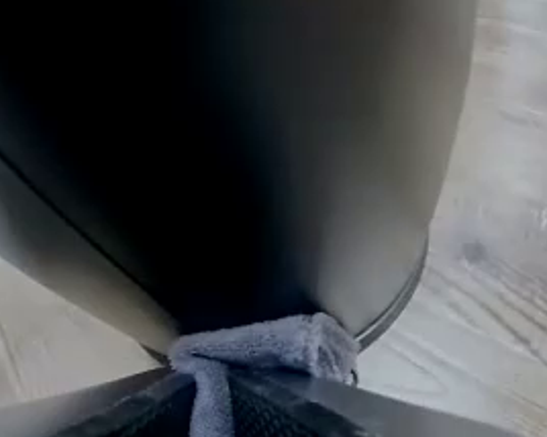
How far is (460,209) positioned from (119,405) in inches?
7.93

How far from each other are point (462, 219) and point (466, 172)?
4.1cm

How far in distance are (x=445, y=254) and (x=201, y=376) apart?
14.4cm

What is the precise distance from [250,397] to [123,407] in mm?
41

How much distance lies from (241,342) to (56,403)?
0.209 ft

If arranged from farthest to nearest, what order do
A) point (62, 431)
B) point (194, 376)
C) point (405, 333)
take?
point (405, 333), point (194, 376), point (62, 431)

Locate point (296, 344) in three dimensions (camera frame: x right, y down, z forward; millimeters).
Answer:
(9, 44, 105)

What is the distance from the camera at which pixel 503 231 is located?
0.551ft

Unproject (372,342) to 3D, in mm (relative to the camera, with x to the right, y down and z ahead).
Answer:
(50, 61, 149)

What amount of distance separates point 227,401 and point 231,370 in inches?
0.43

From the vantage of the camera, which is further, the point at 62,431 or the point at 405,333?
the point at 405,333

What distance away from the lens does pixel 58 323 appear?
0.190 meters

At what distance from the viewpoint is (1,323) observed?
0.197 meters

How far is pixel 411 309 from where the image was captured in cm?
15.5

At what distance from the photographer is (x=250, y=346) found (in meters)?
0.106

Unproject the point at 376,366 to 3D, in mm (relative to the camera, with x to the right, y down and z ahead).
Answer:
(51, 71, 142)

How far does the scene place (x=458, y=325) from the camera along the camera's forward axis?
0.144 metres

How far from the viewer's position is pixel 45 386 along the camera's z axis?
0.159 metres

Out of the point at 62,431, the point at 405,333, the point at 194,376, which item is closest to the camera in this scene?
the point at 62,431

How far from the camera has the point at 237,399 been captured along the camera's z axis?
0.320 feet

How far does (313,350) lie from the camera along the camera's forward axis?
0.351ft

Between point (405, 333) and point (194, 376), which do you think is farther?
point (405, 333)
